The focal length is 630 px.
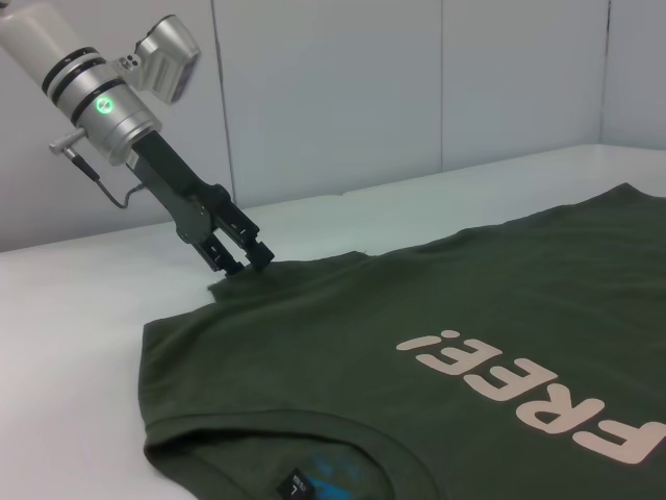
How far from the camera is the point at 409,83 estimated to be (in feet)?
3.382

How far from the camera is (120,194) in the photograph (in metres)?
0.850

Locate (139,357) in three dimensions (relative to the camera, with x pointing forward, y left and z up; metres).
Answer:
(0.465, 0.146, -0.077)

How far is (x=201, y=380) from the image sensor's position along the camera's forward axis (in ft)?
1.357

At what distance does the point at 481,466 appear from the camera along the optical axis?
0.312 metres

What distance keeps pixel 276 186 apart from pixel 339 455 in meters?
0.670

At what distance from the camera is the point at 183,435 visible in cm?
34.5

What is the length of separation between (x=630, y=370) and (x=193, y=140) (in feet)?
2.163

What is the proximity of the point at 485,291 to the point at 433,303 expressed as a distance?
53 mm

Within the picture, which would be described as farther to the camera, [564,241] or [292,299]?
[564,241]

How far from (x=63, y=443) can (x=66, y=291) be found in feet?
0.939

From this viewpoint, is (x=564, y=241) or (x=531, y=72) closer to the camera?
(x=564, y=241)

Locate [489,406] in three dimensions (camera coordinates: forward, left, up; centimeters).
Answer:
(36.4, -8.6, -8.9)

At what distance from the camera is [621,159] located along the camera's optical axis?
1090mm

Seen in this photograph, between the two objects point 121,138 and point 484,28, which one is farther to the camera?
point 484,28

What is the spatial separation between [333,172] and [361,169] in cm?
5.2

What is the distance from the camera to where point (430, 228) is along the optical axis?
748mm

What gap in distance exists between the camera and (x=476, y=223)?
0.760m

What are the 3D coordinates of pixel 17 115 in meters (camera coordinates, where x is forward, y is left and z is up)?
(0.770, 0.390, 0.166)

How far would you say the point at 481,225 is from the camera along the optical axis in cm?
74.8

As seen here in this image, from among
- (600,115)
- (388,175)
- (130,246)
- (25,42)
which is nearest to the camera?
(25,42)

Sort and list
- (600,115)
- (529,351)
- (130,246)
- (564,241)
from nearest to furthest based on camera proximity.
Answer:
1. (529,351)
2. (564,241)
3. (130,246)
4. (600,115)

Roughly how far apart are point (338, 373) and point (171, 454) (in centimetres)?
11.9
